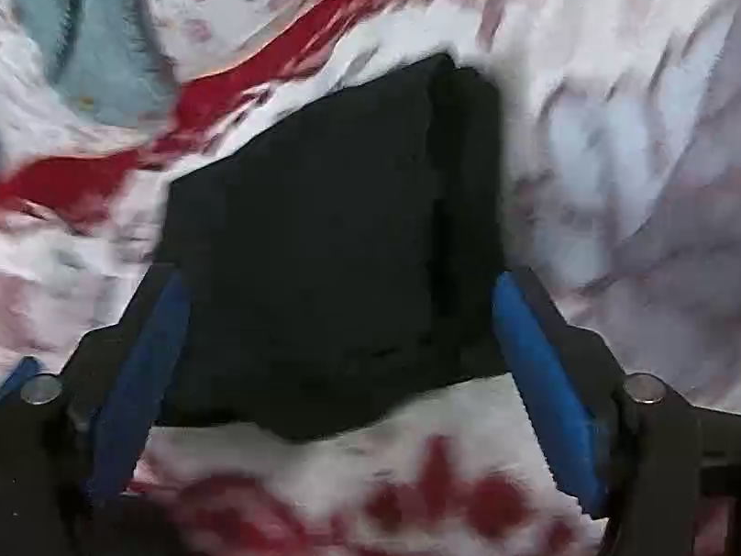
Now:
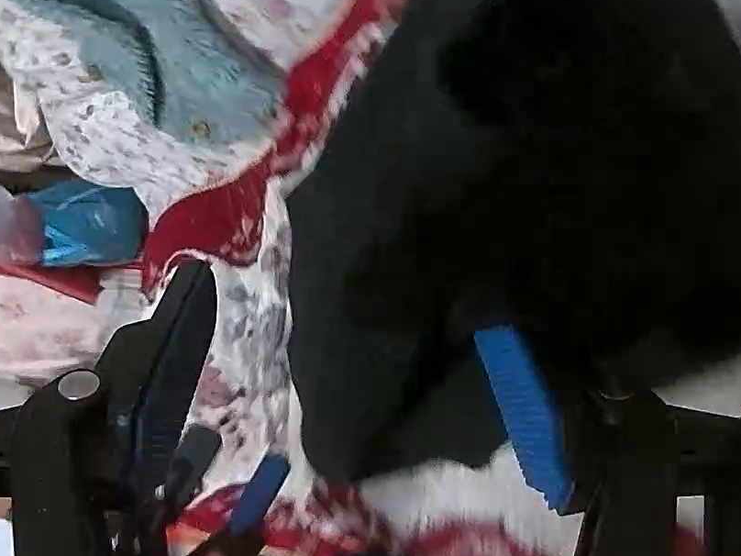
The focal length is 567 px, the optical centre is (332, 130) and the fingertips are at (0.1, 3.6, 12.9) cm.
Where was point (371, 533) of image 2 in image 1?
[146, 477]
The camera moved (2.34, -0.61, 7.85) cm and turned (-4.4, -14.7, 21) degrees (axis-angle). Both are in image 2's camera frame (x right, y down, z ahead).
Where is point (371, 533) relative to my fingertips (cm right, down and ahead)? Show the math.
Same point in image 1: (146, 477)
Lens distortion: large, but it has little effect on this depth
With the camera's turn undone = (146, 477) rotated by (4.4, 14.7, -21) degrees = (417, 429)
Shift in y = 429 - 533 = -104 px
Pixels from centre = 429 - 130 = 299 px
Depth = (focal length · move down - pixels from centre · move ahead) / shift = (567 · (-0.61) - 299 · 7.85) / (-104) = (-345.87 - 2347.15) / (-104) = -2693.02 / (-104) = 25.9 cm
Right of the camera ≈ 2.2 cm
Down from the camera ≈ 22.6 cm
From the fingertips = (right, down, depth) - fingertips = (2.2, 22.6, 25.9) - (0.1, 3.6, 12.9) = (2.1, 19.0, 13.0) cm
Between the fingers? no
